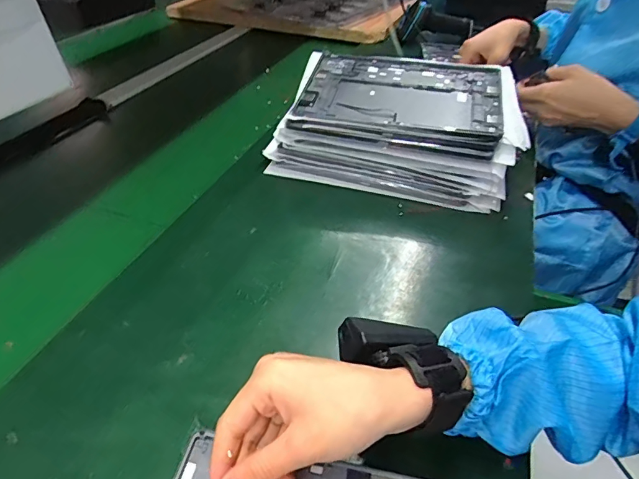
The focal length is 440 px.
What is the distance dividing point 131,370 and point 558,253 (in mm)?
661

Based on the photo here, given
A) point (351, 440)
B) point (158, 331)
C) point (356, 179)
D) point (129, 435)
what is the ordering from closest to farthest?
1. point (351, 440)
2. point (129, 435)
3. point (158, 331)
4. point (356, 179)

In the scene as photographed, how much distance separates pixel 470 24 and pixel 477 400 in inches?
37.90

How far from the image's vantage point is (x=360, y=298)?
0.43 m

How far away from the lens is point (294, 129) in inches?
21.85

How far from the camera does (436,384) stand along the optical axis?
25.4 cm

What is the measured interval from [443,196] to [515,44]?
14.92 inches

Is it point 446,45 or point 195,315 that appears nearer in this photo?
point 195,315

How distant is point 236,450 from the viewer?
0.818ft

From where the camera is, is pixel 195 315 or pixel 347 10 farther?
pixel 347 10

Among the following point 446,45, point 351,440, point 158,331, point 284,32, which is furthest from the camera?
point 284,32

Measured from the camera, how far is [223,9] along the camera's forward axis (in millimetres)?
1194

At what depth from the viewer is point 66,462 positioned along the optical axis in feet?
1.01

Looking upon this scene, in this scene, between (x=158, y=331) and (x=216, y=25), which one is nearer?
(x=158, y=331)

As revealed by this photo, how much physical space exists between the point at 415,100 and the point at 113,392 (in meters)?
0.48

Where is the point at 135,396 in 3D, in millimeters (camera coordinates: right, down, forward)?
(-143, 122, 345)

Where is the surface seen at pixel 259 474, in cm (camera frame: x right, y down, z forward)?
(-3.2, 12.5, 23.6)

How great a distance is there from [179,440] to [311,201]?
1.060 ft

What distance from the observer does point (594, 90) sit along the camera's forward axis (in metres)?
0.62

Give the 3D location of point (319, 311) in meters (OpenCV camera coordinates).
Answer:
(0.000, 0.066, 0.410)

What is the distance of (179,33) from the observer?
1.26 m

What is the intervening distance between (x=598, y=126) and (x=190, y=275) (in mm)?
593

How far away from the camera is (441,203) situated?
551 mm
